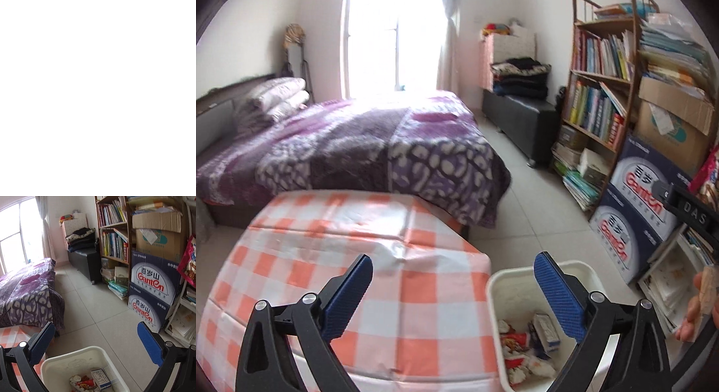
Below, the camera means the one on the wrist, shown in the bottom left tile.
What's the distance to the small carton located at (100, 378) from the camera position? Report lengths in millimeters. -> 318 millimeters
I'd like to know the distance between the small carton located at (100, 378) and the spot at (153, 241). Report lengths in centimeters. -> 71.1 centimeters
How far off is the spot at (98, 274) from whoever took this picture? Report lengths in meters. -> 1.167 meters
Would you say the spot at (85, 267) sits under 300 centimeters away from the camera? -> Yes
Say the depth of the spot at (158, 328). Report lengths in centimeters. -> 55.0 centimeters
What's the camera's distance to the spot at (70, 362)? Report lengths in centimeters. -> 28.7 centimeters
